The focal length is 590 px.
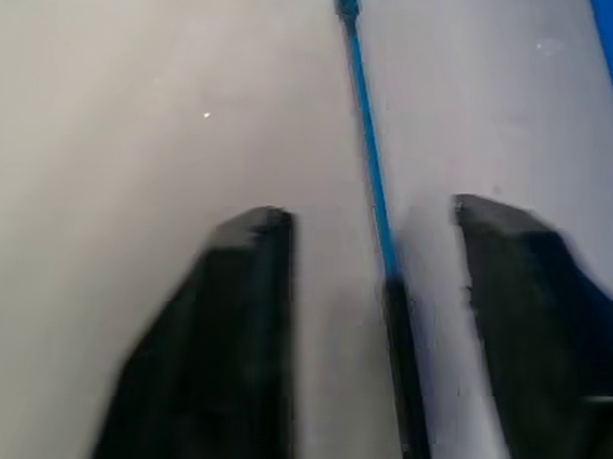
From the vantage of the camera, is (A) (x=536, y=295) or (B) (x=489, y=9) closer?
(A) (x=536, y=295)

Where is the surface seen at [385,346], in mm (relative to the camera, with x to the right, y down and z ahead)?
(15, 22, 113)

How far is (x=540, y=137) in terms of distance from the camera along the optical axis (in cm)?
12.4

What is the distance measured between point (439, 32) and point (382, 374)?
0.255ft

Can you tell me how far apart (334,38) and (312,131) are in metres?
0.02

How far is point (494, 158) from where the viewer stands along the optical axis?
0.405ft

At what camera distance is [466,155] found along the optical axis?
124 mm

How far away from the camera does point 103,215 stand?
0.13 meters

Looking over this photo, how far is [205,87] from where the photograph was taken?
13.7 cm

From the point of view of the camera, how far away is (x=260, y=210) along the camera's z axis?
93mm

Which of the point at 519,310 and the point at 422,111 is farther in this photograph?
the point at 422,111

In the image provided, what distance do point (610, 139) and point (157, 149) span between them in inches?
4.02

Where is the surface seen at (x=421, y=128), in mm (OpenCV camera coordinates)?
(25, -22, 126)

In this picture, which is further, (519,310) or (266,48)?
(266,48)

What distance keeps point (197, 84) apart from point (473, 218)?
0.08 meters

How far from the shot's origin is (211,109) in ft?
0.44

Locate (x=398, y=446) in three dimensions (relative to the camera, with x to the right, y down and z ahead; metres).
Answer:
(0.016, 0.038, 0.106)

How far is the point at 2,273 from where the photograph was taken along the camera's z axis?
0.436 ft

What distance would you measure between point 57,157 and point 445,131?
3.53 inches

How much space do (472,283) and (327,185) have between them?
1.73 inches

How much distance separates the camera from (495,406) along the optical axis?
0.09 m
